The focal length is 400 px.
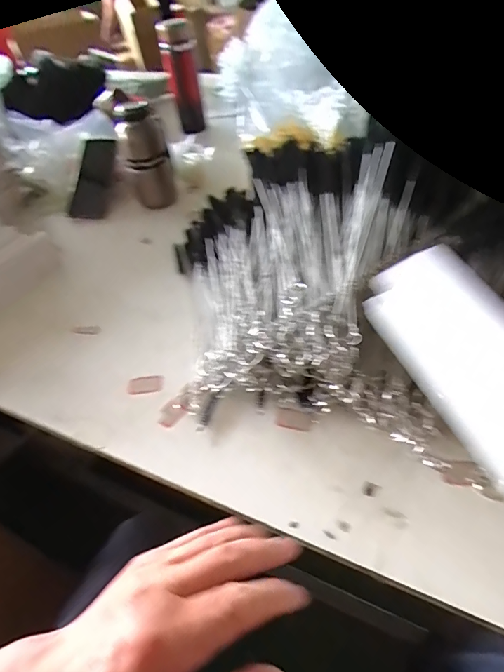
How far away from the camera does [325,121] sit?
2.082ft

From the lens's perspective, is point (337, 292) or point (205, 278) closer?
point (337, 292)

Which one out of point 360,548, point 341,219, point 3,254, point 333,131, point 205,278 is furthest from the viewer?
point 333,131

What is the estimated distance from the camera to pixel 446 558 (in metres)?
0.318

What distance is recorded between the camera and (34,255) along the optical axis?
0.611 m

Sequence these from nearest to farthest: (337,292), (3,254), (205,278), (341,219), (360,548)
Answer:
(360,548) → (337,292) → (341,219) → (205,278) → (3,254)

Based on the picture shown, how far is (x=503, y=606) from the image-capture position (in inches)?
11.56

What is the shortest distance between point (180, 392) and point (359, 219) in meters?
0.266

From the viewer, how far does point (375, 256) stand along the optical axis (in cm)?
39.9

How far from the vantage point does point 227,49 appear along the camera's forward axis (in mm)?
987

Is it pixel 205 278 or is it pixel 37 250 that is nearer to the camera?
pixel 205 278

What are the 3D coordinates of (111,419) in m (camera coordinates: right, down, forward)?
(-0.152, 0.090, 0.432)

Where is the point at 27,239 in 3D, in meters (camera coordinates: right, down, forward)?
(-0.336, -0.144, 0.598)

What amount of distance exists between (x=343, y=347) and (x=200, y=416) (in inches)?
6.49

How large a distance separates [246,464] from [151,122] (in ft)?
1.822

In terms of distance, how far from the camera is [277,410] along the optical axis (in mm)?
408

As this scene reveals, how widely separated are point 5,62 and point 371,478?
100.6 centimetres

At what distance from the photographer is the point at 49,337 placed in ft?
1.752

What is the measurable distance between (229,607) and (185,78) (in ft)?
3.163

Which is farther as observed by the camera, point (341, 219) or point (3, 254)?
point (3, 254)

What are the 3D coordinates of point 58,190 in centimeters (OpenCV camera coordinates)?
(-33.4, -25.2, 69.3)

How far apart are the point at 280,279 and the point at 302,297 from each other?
4.7 cm

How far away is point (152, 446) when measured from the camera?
401 millimetres
